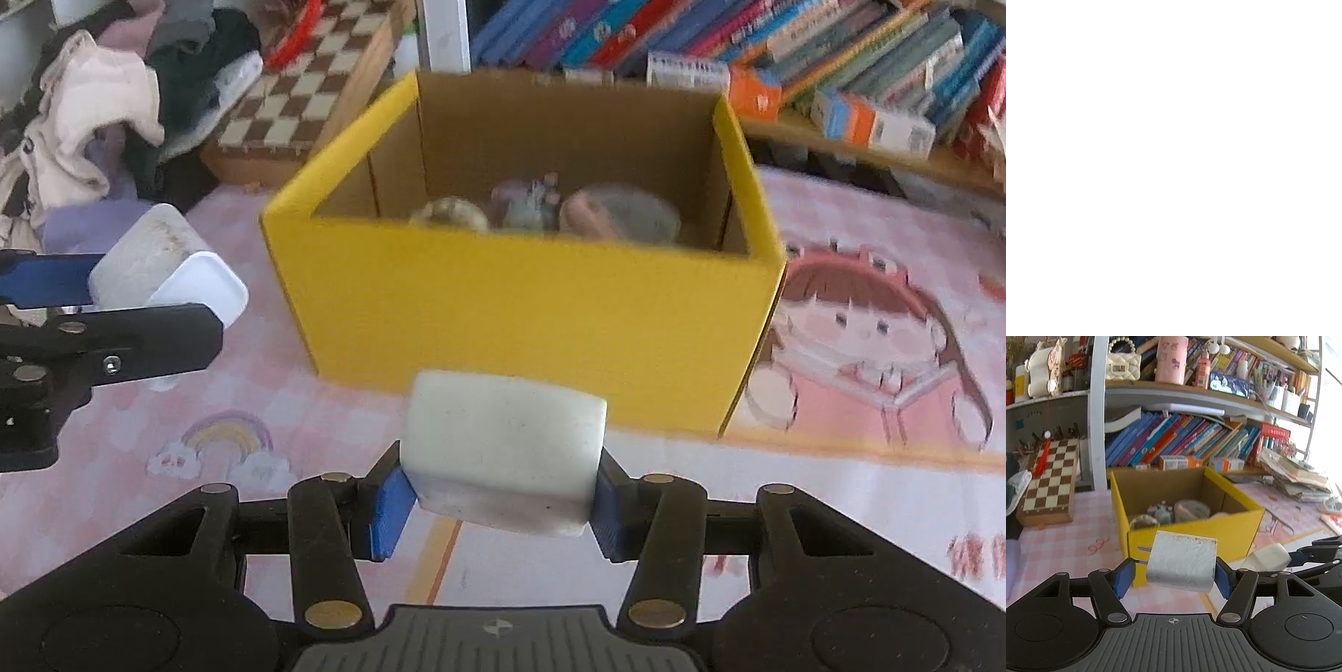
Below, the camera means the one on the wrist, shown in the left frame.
How far apart are the cartoon-girl mat at (x=873, y=348) and the open yellow cardboard box at (x=534, y=306) in real space, point to point? Roughly is fine. Say it as you would aloud. -> Ten inches.
I'm about to grab the white rounded block at (x=505, y=440). How wide is it? Roughly is fine. Say it as you would aloud. -> Two inches.
Hey, which is nearer the camera, the white rounded block at (x=505, y=440) or the open yellow cardboard box at (x=534, y=306)? -> The white rounded block.
